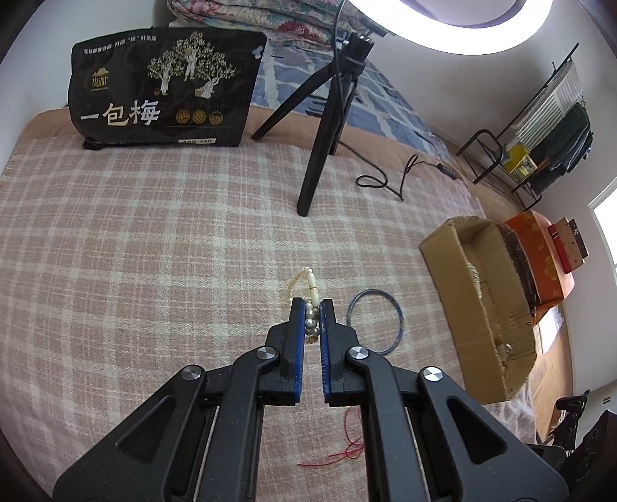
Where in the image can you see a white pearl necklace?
(311, 324)

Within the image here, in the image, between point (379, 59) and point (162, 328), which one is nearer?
point (162, 328)

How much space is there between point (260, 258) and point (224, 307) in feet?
0.194

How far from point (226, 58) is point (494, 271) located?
502 mm

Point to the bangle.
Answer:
[374,322]

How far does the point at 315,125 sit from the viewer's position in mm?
363

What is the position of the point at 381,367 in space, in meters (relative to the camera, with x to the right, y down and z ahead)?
(0.024, 0.039, 0.071)

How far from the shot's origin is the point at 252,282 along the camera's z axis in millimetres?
208

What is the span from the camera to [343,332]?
0.317ft

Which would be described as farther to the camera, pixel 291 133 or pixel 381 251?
pixel 291 133

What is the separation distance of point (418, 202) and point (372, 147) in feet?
0.430

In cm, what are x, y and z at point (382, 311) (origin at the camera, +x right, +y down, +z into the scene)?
(7.8, 6.4, 24.3)

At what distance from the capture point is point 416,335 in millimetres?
243

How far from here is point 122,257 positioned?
16.8 centimetres

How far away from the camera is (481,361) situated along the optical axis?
21.2 cm

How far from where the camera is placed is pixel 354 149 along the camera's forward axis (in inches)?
14.62

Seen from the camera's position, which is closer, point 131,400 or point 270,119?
point 131,400

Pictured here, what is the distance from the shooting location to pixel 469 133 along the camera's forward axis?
1.644 m

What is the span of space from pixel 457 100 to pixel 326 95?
162.5 cm
